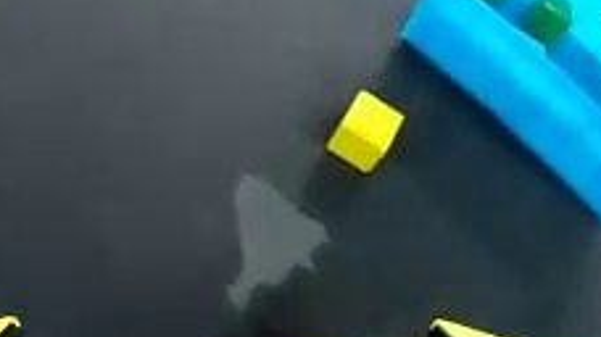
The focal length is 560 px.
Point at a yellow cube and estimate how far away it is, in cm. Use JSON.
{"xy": [365, 135], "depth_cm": 30.9}
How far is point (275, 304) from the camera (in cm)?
28.3
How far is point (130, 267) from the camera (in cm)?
27.9
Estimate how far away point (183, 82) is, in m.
0.34
